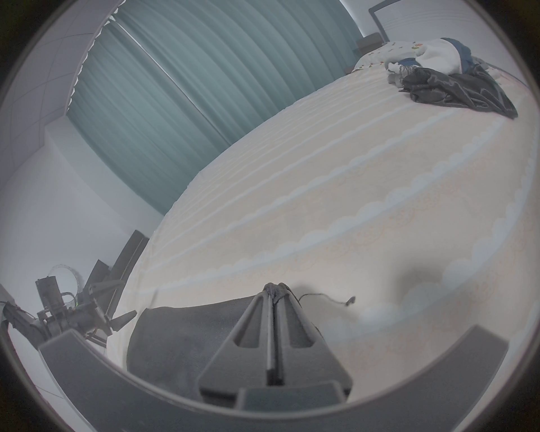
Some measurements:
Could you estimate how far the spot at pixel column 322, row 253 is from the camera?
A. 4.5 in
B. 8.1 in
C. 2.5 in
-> A.
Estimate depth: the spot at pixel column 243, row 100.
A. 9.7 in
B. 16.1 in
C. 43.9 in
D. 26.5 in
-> C.
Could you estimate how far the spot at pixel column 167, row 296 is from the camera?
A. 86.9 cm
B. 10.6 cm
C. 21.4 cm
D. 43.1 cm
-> C.
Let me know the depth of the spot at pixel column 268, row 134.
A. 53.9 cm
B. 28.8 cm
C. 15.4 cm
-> A.
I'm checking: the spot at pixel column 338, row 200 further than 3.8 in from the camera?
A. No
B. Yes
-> B.
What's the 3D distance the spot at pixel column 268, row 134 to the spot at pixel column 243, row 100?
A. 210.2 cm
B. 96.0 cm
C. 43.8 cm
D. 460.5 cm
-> B.
